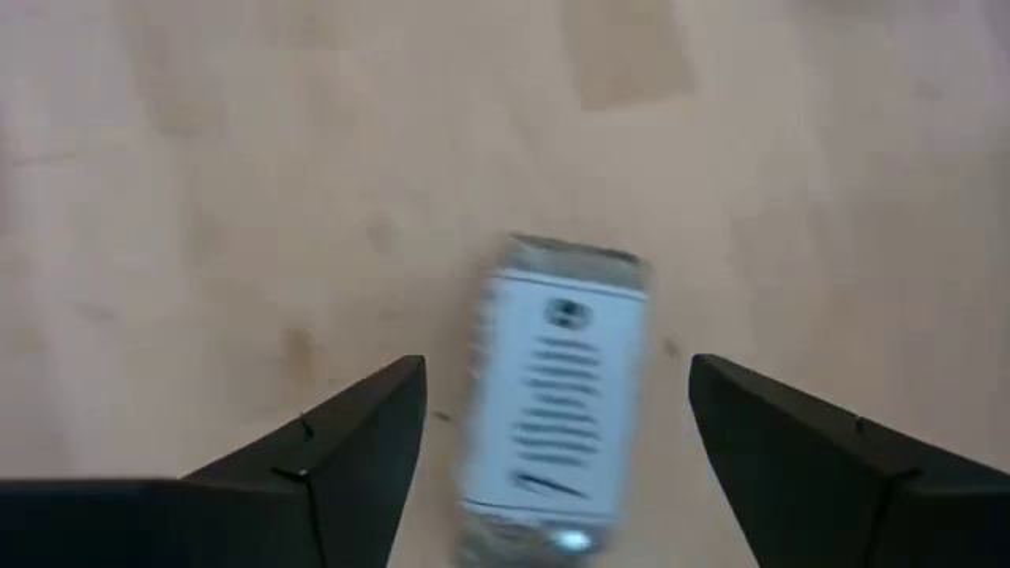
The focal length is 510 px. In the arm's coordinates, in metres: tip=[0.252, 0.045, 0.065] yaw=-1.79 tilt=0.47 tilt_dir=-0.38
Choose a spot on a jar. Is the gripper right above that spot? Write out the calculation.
Jar: pixel (551, 393)
Spot straight below the gripper: (538, 367)
Gap right in the image ≈ 0.004 m
Gap up in the image ≈ -0.007 m
Image right, in the arm's axes = (cos(yaw), sin(yaw)) = (cos(-1.79), sin(-1.79)) = (-0.217, -0.976)
Image up, in the arm's axes = (-sin(yaw), cos(yaw)) = (0.976, -0.217)
Move = gap right · image right + gap up · image up = 0.004 · (-0.217, -0.976) + (-0.007) · (0.976, -0.217) = (-0.008, -0.002) m
New position = tip + move = (0.252, 0.045) + (-0.008, -0.002) = (0.244, 0.043) m
Distance to move = √((-0.008)² + (-0.002)²) = 0.008 m
Lined up (within 0.02 m)? 0.008 < 0.02, so yes
